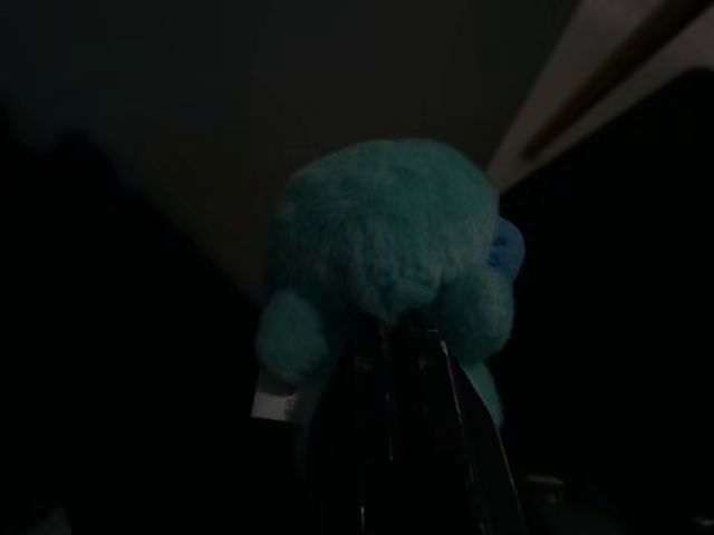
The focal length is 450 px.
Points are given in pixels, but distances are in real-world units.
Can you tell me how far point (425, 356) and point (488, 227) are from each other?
0.045 meters

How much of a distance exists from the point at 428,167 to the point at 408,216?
0.060ft

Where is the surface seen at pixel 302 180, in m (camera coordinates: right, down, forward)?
(-0.015, -0.025, 0.124)

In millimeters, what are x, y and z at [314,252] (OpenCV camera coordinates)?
(-11, -4, 115)

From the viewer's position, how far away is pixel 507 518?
0.209 feet

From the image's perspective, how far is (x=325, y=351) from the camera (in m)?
0.118

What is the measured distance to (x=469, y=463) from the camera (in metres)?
0.069

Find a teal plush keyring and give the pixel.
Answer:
(385, 251)

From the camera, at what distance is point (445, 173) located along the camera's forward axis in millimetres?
119

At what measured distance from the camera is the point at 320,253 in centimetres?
11.4

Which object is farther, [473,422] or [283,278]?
[283,278]

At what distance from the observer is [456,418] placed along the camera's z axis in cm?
7.3

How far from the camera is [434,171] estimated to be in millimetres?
118

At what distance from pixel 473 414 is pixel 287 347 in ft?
0.175

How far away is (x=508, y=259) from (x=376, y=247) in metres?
0.038

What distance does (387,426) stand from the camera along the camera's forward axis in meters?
0.074

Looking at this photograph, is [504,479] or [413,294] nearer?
[504,479]
